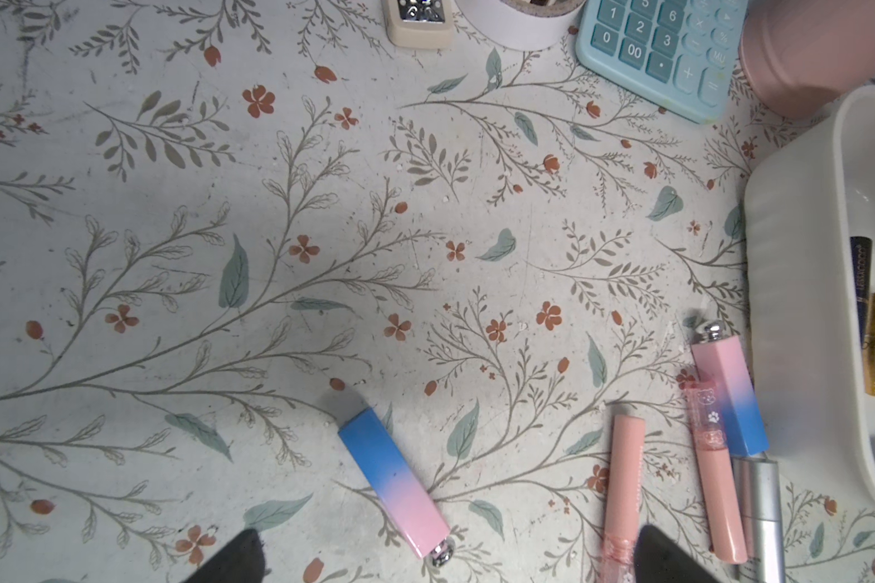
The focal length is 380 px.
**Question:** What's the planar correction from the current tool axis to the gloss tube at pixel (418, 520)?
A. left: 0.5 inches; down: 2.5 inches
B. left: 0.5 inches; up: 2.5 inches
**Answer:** A

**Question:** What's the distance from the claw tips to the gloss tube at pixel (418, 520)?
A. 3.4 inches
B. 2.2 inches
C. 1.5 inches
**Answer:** A

